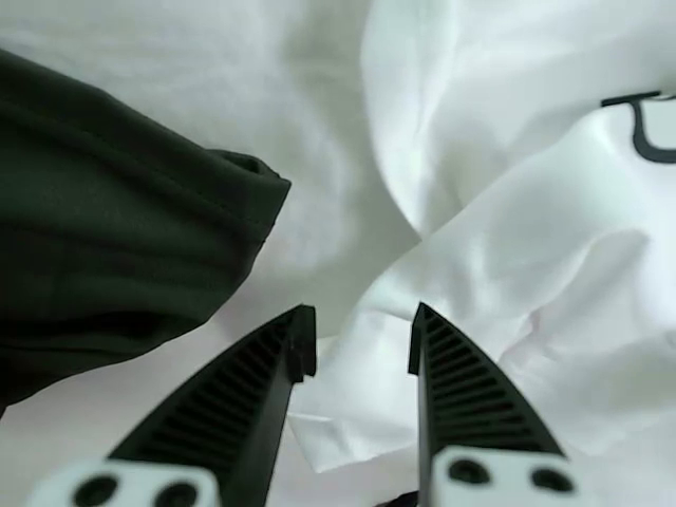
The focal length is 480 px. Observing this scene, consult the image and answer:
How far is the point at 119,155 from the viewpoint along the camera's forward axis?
0.119 metres

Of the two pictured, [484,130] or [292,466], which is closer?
[484,130]

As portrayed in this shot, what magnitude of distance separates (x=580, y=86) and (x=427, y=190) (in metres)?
0.049

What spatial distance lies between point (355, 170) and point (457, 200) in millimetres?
33

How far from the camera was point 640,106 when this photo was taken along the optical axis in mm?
131

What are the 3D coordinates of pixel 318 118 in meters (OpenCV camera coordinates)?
(-0.005, -0.036, 0.128)

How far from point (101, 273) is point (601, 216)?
14.2 cm

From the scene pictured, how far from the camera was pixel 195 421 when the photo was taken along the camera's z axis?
8.9 centimetres

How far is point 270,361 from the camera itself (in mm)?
111

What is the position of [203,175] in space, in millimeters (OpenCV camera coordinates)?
(-33, -19, 119)

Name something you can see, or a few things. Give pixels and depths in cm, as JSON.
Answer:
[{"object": "dark cloth", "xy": [107, 211], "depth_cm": 12.6}]

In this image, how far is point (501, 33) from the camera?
0.392 feet

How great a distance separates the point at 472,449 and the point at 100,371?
0.479ft

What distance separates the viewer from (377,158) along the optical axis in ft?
0.447

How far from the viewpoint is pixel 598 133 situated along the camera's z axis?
0.134 m

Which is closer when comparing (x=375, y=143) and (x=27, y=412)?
(x=375, y=143)

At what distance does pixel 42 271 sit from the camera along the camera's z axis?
13.3 centimetres

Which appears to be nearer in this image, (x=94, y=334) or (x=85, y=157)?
(x=85, y=157)
